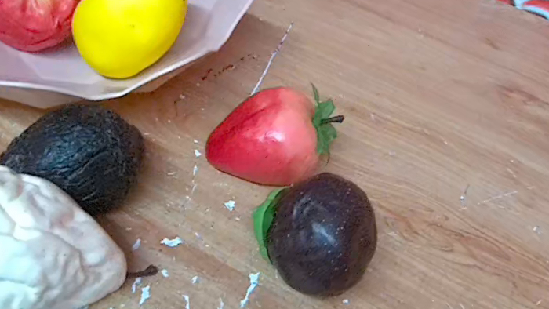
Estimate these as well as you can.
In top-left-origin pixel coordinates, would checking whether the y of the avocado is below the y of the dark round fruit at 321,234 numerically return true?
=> Yes
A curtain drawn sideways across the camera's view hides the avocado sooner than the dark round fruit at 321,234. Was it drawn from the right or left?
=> Left
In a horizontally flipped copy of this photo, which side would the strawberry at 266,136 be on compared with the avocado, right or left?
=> Left
